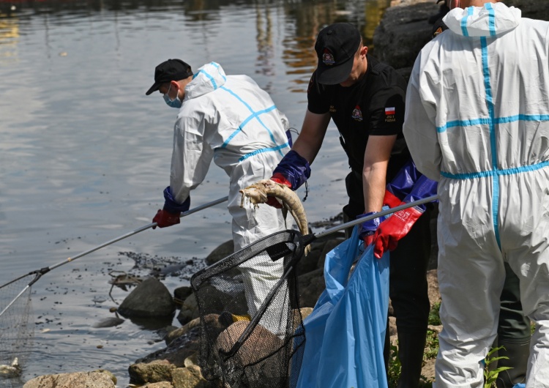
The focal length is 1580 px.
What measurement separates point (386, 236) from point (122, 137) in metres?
18.5

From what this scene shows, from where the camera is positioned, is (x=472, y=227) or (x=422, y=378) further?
(x=422, y=378)

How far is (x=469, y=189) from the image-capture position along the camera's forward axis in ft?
20.8

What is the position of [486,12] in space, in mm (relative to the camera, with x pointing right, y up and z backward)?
(821, 702, -6141)

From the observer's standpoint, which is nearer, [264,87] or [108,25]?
[264,87]

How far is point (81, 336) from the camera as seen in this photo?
1387cm

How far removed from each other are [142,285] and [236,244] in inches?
178

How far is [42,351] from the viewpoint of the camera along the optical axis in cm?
1327

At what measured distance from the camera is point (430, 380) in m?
8.29

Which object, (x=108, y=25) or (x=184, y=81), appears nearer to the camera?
(x=184, y=81)

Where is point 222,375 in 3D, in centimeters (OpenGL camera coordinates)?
(-25, -86, -750)

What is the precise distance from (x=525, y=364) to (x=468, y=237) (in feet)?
3.88

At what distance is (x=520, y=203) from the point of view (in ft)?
20.3

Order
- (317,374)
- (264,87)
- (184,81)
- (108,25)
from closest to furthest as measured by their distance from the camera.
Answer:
1. (317,374)
2. (184,81)
3. (264,87)
4. (108,25)

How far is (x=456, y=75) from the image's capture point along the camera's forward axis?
6.23 m

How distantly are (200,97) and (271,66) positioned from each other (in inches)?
1029

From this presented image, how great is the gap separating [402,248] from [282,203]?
3.05ft

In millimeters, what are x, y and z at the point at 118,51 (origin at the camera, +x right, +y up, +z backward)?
(-4313, 3948, -43942)

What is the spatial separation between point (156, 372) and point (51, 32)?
1653 inches

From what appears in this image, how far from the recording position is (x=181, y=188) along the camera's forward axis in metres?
10.7

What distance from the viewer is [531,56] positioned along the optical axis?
6173 millimetres

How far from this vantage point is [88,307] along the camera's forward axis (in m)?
15.0

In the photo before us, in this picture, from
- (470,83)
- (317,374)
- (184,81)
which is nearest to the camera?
(470,83)
